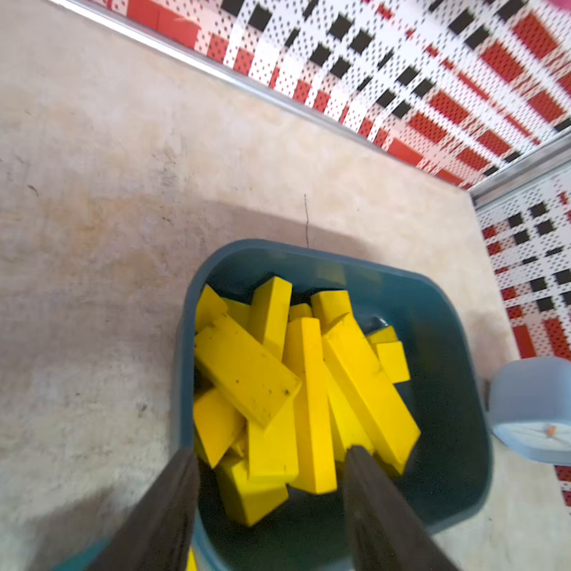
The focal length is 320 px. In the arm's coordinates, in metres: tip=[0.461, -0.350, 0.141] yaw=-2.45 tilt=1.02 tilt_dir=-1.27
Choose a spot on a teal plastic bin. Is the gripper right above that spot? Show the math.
Teal plastic bin: pixel (297, 538)
Spot straight below the gripper: (160, 453)
Gap right in the image ≈ 0.072 m
Gap up in the image ≈ -0.042 m
Image right, in the arm's axes = (cos(yaw), sin(yaw)) = (cos(-2.45), sin(-2.45)) = (-0.770, -0.638)
Image up, in the arm's axes = (-sin(yaw), cos(yaw)) = (0.638, -0.770)
Move = gap right · image right + gap up · image up = 0.072 · (-0.770, -0.638) + (-0.042) · (0.638, -0.770) = (-0.082, -0.014) m
Target = tip + move = (0.461, -0.350) + (-0.082, -0.014) = (0.379, -0.364) m
Distance to move = √((-0.082)² + (-0.014)²) = 0.083 m
Lined up (within 0.02 m)? 0.083 ≥ 0.02, so no
